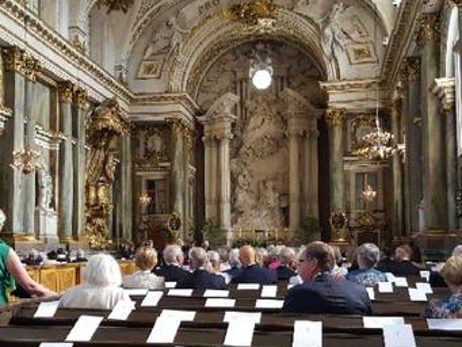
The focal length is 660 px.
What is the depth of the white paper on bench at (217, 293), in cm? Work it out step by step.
Opposite edges: (203, 293), (229, 293)
Physical size: about 22.0 cm
Size in the image = 229 - 203 = 26 px
Distance = focal length * physical size / size in the image = 660 * 22.0 / 26 = 558.5 cm
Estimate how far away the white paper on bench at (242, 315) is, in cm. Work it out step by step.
Opposite edges: (223, 316), (260, 318)
Physical size: about 20.7 cm
Size in the image = sqrt((260 - 223)^2 + (318 - 316)^2) = 37 px
Distance = focal length * physical size / size in the image = 660 * 20.7 / 37 = 369.2 cm
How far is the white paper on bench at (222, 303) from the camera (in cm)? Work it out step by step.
Opposite edges: (204, 302), (235, 303)
Physical size: about 22.8 cm
Size in the image = sqrt((235 - 204)^2 + (303 - 302)^2) = 31 px
Distance = focal length * physical size / size in the image = 660 * 22.8 / 31 = 485.4 cm
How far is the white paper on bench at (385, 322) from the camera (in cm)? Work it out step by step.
Opposite edges: (362, 322), (404, 322)
Physical size: about 20.6 cm
Size in the image = 404 - 362 = 42 px
Distance = focal length * physical size / size in the image = 660 * 20.6 / 42 = 323.7 cm
